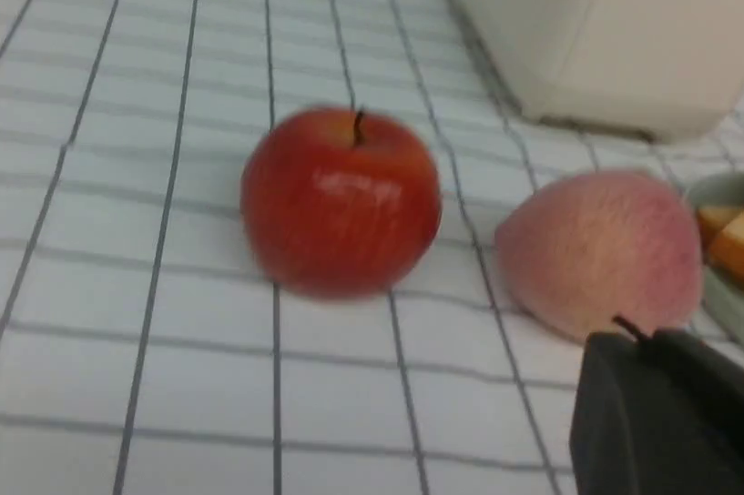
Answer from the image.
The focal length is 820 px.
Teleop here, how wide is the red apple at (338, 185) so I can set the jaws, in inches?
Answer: 2.9 inches.
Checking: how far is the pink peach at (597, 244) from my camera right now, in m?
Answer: 0.302 meters.
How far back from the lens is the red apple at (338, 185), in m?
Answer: 0.281 meters.
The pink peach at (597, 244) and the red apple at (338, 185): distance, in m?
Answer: 0.101 meters.
